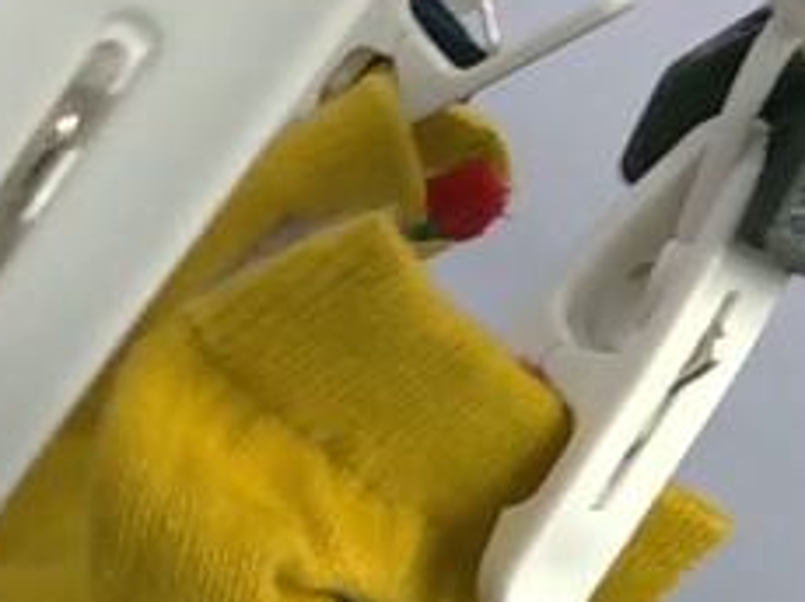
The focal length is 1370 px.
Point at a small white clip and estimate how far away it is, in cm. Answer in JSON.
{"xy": [649, 327], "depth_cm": 12.8}
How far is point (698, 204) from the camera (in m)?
0.127
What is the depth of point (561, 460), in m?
0.130
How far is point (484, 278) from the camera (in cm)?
66.5
